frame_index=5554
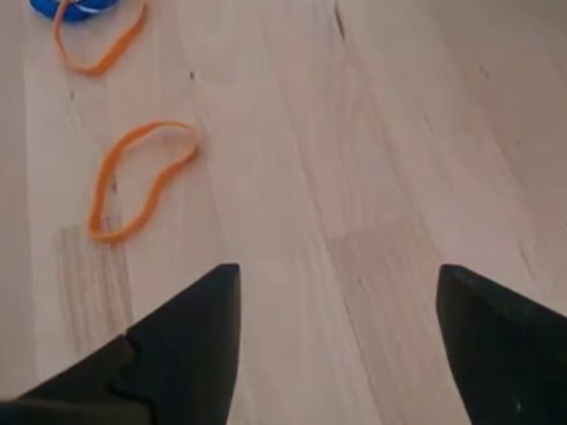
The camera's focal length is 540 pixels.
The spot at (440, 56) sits 28.8 cm from the camera.
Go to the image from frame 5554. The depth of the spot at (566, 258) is 23.6 cm.
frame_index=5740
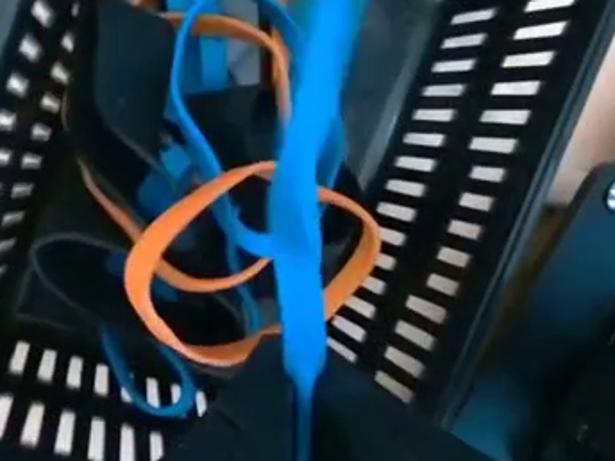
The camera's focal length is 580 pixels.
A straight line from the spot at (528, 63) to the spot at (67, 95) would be 10.5 cm long.
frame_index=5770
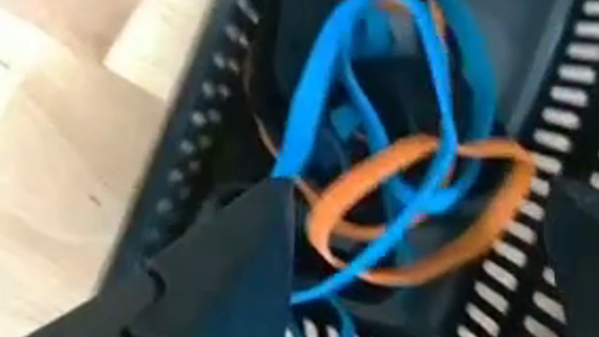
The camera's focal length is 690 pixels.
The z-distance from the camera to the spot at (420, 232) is 20.3 cm.
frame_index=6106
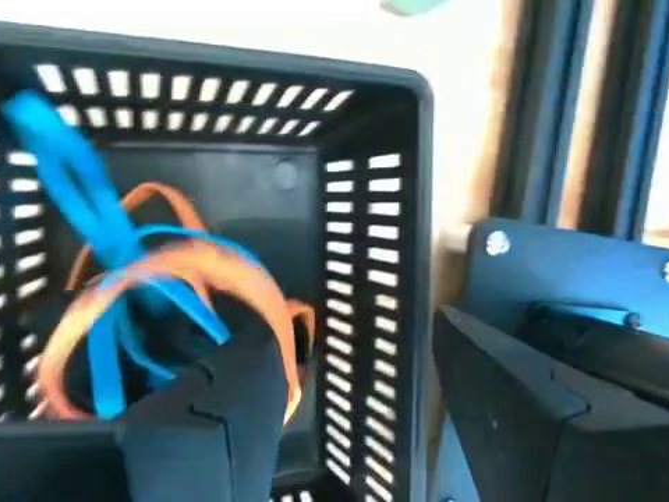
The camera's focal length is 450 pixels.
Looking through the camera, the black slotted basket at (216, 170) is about 15.1 cm away.
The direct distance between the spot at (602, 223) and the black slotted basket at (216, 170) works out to 17.3 cm.
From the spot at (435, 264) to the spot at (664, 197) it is 14.4 cm.
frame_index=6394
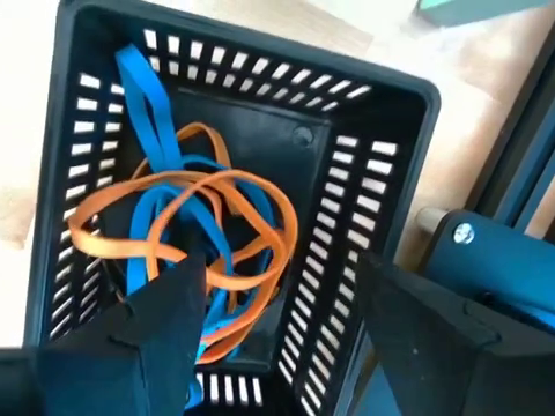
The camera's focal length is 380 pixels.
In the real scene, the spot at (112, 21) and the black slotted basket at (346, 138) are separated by 9.8 cm, point to point.
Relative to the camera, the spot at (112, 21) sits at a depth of 9.9 cm.
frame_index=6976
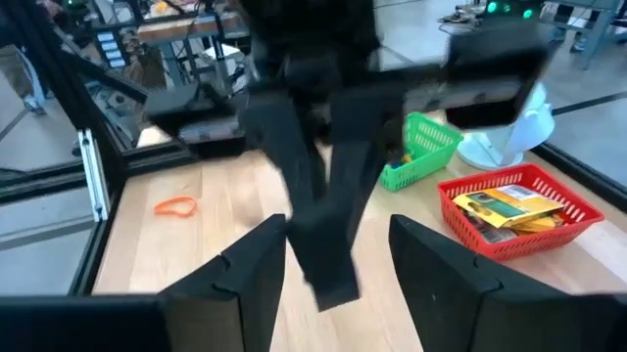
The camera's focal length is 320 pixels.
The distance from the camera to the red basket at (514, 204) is 38.6 cm.
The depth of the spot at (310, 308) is 36.4 cm.
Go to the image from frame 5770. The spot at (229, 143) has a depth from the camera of 19.0 cm.
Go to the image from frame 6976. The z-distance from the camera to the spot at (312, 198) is 13.2 cm.
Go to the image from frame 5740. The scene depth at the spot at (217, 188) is 10.9 cm.
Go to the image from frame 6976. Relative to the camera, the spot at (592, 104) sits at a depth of 225.5 cm.
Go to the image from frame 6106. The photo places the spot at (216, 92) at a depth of 11.5 cm.
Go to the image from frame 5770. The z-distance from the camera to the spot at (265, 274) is 8.5 cm.
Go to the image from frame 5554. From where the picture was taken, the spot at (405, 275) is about 24.3 cm away.
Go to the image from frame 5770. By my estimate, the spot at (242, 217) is 8.9 cm from the camera.
